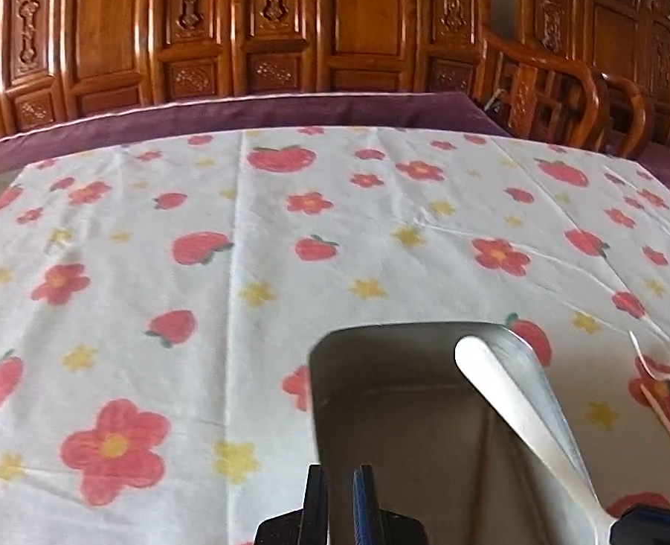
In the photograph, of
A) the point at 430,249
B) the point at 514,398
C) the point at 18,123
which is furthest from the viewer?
the point at 18,123

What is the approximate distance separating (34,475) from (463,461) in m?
0.251

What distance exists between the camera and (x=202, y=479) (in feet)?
0.707

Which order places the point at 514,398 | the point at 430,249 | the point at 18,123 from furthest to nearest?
the point at 18,123 → the point at 430,249 → the point at 514,398

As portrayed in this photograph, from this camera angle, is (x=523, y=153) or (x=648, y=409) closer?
(x=648, y=409)

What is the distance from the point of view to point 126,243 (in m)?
0.388

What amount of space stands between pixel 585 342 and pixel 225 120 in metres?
0.880

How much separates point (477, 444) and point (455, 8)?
125.2cm

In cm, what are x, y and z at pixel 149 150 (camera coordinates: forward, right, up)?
(56.0, -24.3, 17.1)

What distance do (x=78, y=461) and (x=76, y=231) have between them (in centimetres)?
26.7

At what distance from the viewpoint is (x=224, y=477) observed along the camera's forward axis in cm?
21.7

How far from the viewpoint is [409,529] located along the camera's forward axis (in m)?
0.085

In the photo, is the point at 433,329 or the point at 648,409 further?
the point at 648,409

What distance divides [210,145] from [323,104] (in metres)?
0.568

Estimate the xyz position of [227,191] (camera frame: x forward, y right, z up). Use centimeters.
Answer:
(46.2, -11.0, 8.6)

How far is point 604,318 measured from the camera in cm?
33.7

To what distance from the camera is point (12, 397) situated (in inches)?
9.75

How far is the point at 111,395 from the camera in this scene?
255mm

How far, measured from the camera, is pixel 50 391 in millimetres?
254

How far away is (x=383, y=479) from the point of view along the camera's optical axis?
0.721ft

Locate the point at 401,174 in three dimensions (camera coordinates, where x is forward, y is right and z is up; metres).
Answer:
(0.508, 0.074, 0.112)

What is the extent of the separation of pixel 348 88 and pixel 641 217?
878mm

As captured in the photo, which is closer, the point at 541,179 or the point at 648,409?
the point at 648,409
